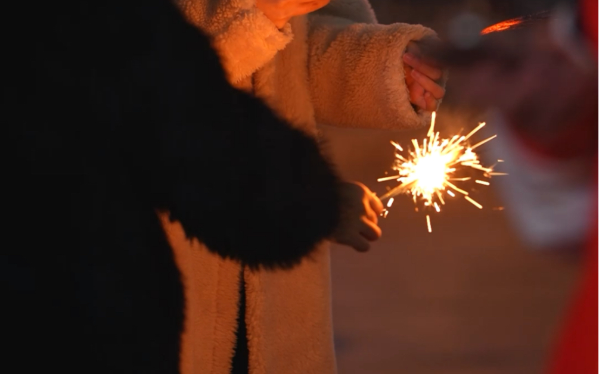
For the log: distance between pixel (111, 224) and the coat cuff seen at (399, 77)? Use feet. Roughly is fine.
Approximately 2ft.
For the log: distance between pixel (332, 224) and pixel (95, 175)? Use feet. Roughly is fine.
Approximately 1ft.
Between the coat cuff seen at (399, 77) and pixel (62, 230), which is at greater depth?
The coat cuff seen at (399, 77).
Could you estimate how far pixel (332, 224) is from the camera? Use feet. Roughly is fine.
Approximately 7ft.
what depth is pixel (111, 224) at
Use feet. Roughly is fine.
Approximately 6ft.
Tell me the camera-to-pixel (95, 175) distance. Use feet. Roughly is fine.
Approximately 6ft.
